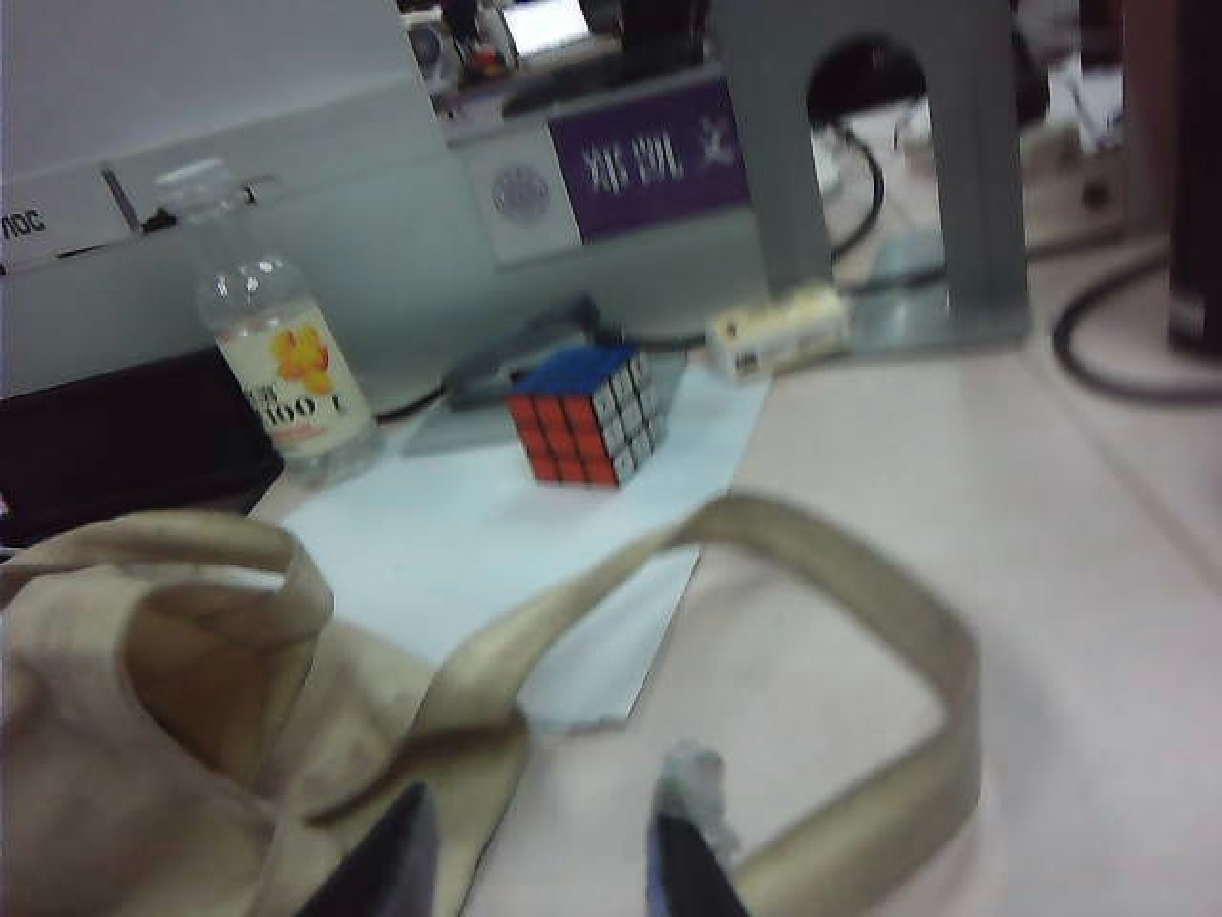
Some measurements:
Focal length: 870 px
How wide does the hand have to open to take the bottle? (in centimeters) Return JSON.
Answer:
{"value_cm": 6.3}
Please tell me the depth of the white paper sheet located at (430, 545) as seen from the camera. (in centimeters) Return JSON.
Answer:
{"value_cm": 46.4}
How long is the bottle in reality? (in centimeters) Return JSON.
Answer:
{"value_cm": 20.3}
